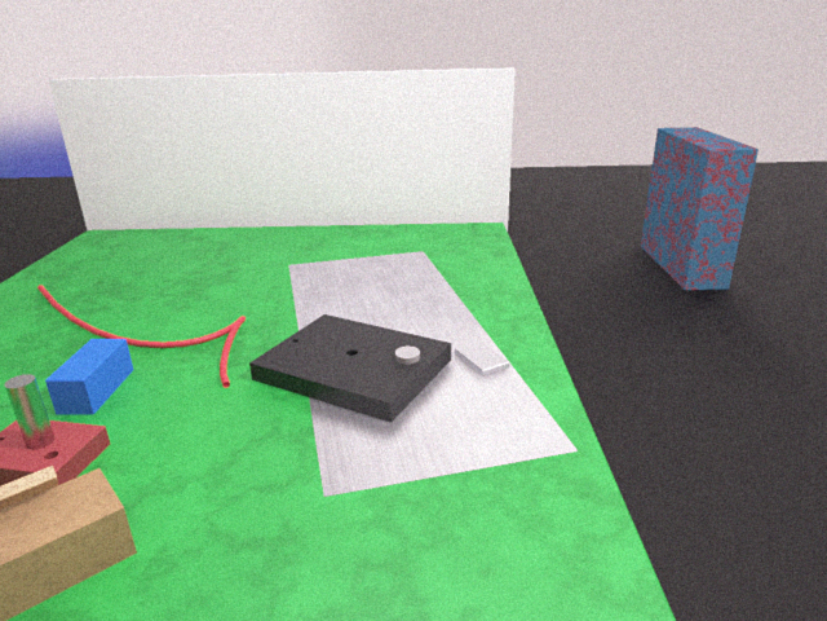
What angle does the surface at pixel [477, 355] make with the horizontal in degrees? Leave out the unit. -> 1
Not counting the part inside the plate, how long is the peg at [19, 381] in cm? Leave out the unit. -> 5.6
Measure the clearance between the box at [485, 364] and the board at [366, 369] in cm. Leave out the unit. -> 0.8
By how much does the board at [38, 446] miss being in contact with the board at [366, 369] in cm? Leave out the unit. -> 13.5
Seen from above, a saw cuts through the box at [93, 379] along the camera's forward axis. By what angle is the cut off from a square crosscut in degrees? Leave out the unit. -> 88
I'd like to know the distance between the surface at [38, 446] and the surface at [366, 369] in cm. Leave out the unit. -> 26.9
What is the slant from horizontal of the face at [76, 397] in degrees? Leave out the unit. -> 90
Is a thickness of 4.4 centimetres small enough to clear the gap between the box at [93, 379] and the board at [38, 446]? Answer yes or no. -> No.
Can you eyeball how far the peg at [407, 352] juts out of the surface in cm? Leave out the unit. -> 0.6
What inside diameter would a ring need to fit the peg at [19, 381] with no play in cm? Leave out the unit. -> 2.0
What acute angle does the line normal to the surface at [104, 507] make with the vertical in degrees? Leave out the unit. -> 1
